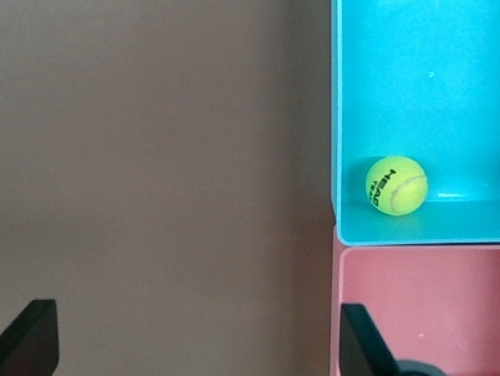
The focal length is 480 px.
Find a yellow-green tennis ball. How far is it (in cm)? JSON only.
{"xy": [396, 177], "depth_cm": 52.3}
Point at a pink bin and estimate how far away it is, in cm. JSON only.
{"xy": [481, 311], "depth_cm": 59.8}
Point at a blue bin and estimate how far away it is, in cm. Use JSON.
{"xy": [470, 3], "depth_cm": 53.2}
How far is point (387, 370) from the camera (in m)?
0.114
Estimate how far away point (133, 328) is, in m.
0.627
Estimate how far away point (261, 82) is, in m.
0.560
